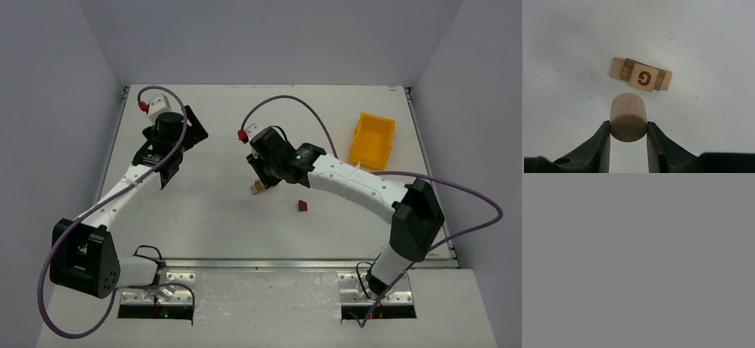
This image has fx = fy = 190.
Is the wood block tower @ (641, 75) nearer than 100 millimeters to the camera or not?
No
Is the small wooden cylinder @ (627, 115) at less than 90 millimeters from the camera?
No
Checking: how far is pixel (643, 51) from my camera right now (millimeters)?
279 millimeters
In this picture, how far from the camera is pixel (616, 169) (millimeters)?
299 millimeters
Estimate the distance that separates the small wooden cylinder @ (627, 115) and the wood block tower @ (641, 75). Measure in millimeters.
108 millimeters
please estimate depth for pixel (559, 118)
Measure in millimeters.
279 millimeters
